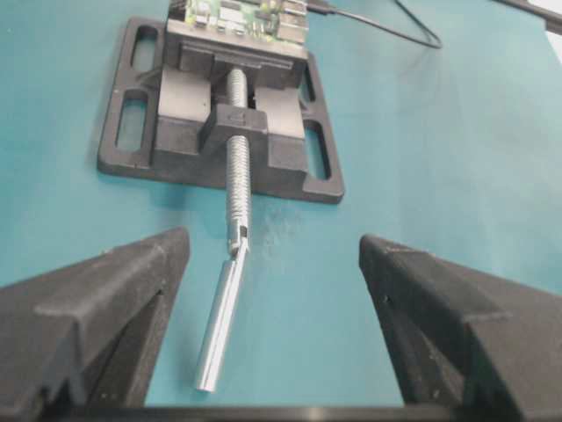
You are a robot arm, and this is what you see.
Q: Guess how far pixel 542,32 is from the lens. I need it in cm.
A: 75.0
